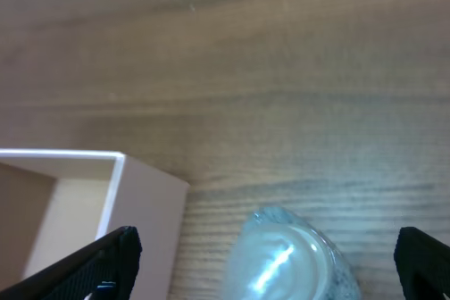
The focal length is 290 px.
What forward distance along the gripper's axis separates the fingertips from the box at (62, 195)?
The approach depth from the fingertips to the box at (62, 195) is about 215 millimeters.
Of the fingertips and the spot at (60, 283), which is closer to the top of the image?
The fingertips are nearer the top of the image than the spot at (60, 283).
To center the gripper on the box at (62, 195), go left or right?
Relative to the end effector, the box at (62, 195) falls on the left.
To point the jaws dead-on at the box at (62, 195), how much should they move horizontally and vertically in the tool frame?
To center the box at (62, 195) on the tool axis, the gripper moves 246 millimeters to the left and 138 millimeters down.
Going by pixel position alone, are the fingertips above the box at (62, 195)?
No.
